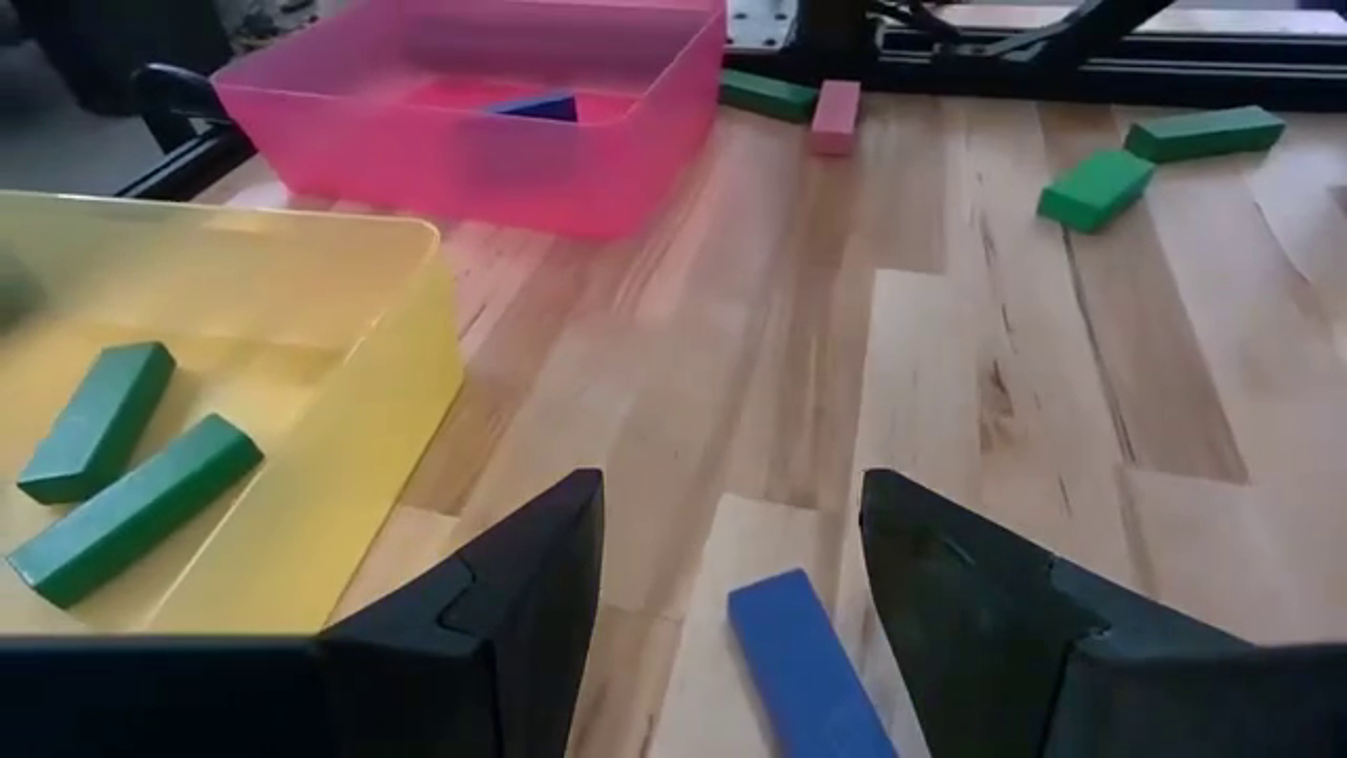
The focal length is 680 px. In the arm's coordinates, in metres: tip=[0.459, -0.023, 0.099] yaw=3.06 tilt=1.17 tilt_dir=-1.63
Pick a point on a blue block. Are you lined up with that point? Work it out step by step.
Blue block: at (821, 712)
Spot straight below the gripper: (742, 750)
Gap right in the image ≈ 0.021 m
Gap up in the image ≈ 0.004 m
Image right, in the arm's axes = (cos(yaw), sin(yaw)) = (cos(3.06), sin(3.06)) = (-0.997, 0.082)
Image up, in the arm's axes = (-sin(yaw), cos(yaw)) = (-0.082, -0.997)
Move = gap right × image right + gap up × image up = 0.021 × (-0.997, 0.082) + 0.004 × (-0.082, -0.997) = (-0.021, -0.002) m
Goal = tip + move = (0.459, -0.023) + (-0.021, -0.002) = (0.438, -0.025) m
Length of the move = √((-0.021)² + (-0.002)²) = 0.021 m
Lined up (within 0.02 m)? 0.021 ≥ 0.02, so no
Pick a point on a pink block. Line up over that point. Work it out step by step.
Pink block: at (838, 97)
Spot straight below the gripper: (742, 750)
Gap right in the image ≈ 0.085 m
Gap up in the image ≈ 0.370 m
Image right, in the arm's axes = (cos(yaw), sin(yaw)) = (cos(3.06), sin(3.06)) = (-0.997, 0.082)
Image up, in the arm's axes = (-sin(yaw), cos(yaw)) = (-0.082, -0.997)
Move = gap right × image right + gap up × image up = 0.085 × (-0.997, 0.082) + 0.370 × (-0.082, -0.997) = (-0.115, -0.362) m
Goal = tip + move = (0.459, -0.023) + (-0.115, -0.362) = (0.344, -0.385) m
Length of the move = √((-0.115)² + (-0.362)²) = 0.380 m
Lined up before the move (within 0.02 m)? 0.380 ≥ 0.02, so no
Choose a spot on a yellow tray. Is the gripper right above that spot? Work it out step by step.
Yellow tray: at (291, 302)
Spot straight below the gripper: (742, 750)
Gap right in the image ≈ -0.184 m
Gap up in the image ≈ 0.174 m
Image right, in the arm's axes = (cos(yaw), sin(yaw)) = (cos(3.06), sin(3.06)) = (-0.997, 0.082)
Image up, in the arm's axes = (-sin(yaw), cos(yaw)) = (-0.082, -0.997)
Move = gap right × image right + gap up × image up = -0.184 × (-0.997, 0.082) + 0.174 × (-0.082, -0.997) = (0.169, -0.189) m
Goal = tip + move = (0.459, -0.023) + (0.169, -0.189) = (0.628, -0.212) m
Length of the move = √(0.169² + (-0.189)²) = 0.254 m
Lined up (within 0.02 m)? 0.254 ≥ 0.02, so no
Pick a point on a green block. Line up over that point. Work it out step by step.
Green block: at (118, 525)
Spot straight below the gripper: (742, 750)
Gap right in the image ≈ -0.205 m
Gap up in the image ≈ 0.067 m
Image right, in the arm's axes = (cos(yaw), sin(yaw)) = (cos(3.06), sin(3.06)) = (-0.997, 0.082)
Image up, in the arm's axes = (-sin(yaw), cos(yaw)) = (-0.082, -0.997)
Move = gap right × image right + gap up × image up = -0.205 × (-0.997, 0.082) + 0.067 × (-0.082, -0.997) = (0.199, -0.084) m
Goal = tip + move = (0.459, -0.023) + (0.199, -0.084) = (0.658, -0.107) m
Length of the move = √(0.199² + (-0.084)²) = 0.216 m
Lined up before the move (within 0.02 m)? 0.216 ≥ 0.02, so no
